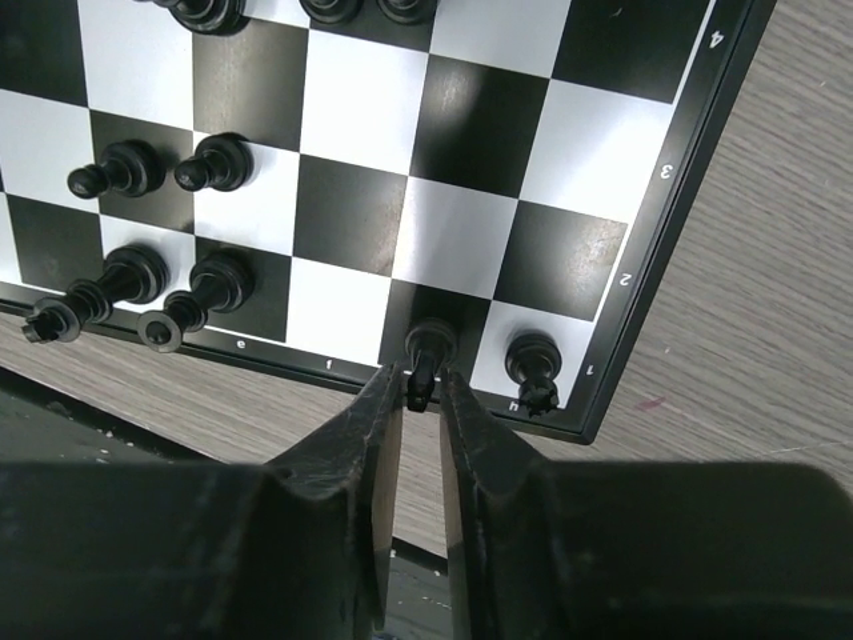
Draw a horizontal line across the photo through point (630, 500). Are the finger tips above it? yes
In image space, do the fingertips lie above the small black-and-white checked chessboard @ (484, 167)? no
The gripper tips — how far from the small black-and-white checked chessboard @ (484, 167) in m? 0.063
